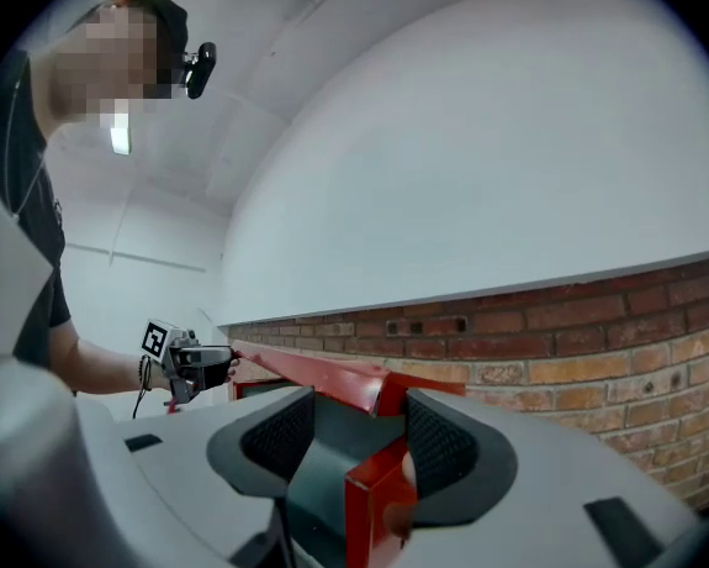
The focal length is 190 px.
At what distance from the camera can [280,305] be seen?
2.521 ft

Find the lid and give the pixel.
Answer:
(319, 372)

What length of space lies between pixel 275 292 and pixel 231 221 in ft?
6.954

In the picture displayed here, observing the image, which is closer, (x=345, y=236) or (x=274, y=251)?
(x=345, y=236)

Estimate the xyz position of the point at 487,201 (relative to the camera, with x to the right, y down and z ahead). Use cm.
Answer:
(24.8, -15.6, 28.8)

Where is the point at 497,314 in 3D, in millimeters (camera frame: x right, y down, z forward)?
(322, 67, 353)

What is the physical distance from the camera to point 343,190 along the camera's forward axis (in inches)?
23.44

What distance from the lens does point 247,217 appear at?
1549 millimetres

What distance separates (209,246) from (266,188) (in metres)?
1.535

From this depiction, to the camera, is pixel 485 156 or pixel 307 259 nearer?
pixel 485 156

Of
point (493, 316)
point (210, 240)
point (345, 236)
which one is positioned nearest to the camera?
point (493, 316)

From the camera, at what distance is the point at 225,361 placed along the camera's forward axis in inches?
10.82

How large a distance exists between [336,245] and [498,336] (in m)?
0.500

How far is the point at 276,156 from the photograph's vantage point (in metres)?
1.321

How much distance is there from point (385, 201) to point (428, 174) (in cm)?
12.6

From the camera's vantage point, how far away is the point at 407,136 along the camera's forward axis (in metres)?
0.444

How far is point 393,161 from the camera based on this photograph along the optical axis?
1.521 ft

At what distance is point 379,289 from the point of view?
0.429 metres
